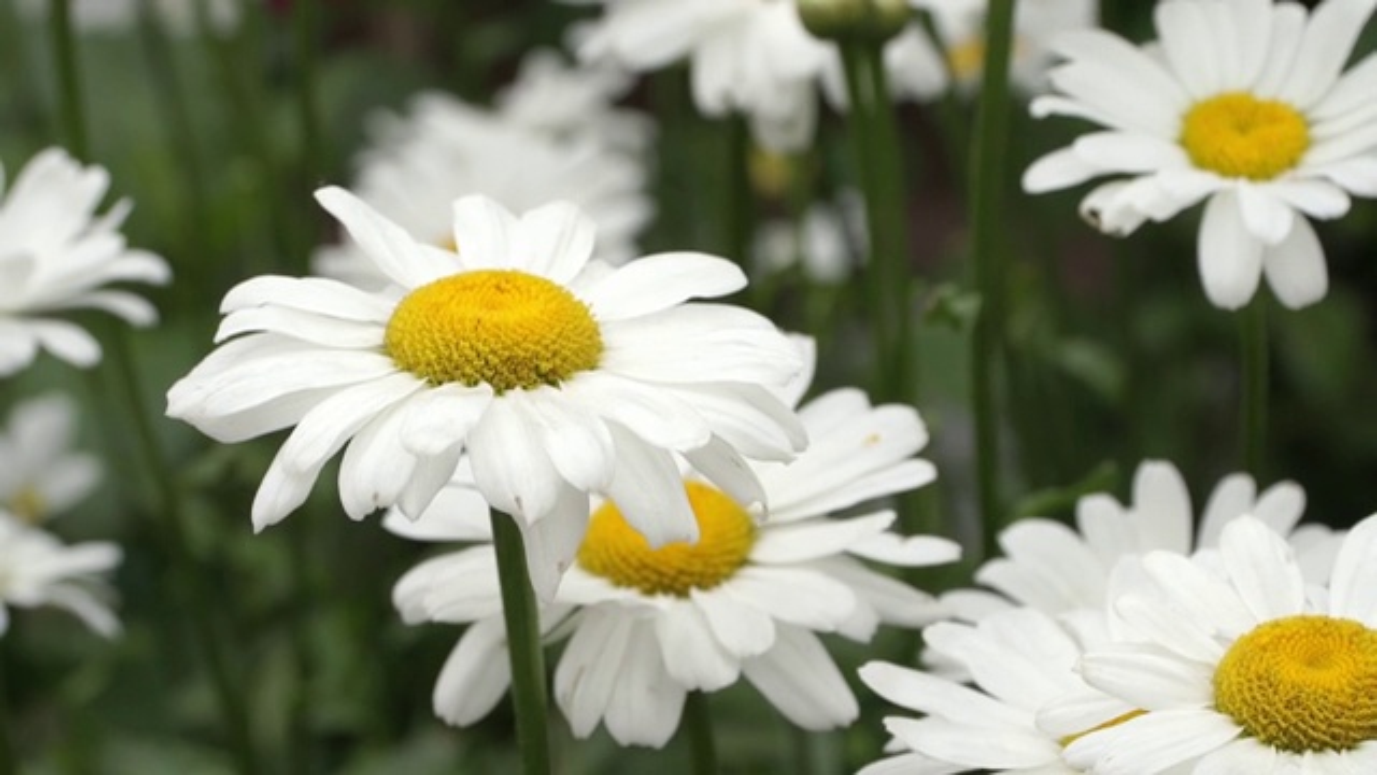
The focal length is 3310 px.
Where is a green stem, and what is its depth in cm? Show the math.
Location: (1253, 384)
Opposite edges: (1255, 476), (1259, 291)
Apparent size = √((1259 - 1255)² + (476 - 291)²) = 185 px
Physical size ≈ 2.7 cm
Depth = focal length × physical size / apparent size = 3310 × 2.7 / 185 = 48.3 cm
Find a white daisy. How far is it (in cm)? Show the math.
Location: (500, 377)
Opposite edges: (177, 382), (784, 382)
Apparent size = 784 - 177 = 607 px
Physical size ≈ 7.3 cm
Depth = focal length × physical size / apparent size = 3310 × 7.3 / 607 = 39.8 cm
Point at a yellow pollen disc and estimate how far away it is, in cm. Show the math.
Location: (493, 332)
Opposite edges: (388, 328), (601, 334)
Apparent size = √((601 - 388)² + (334 - 328)²) = 213 px
Physical size ≈ 2.6 cm
Depth = focal length × physical size / apparent size = 3310 × 2.6 / 213 = 40.4 cm
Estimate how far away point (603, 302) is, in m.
0.425
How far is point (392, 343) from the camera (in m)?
0.404
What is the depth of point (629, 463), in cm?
39.0
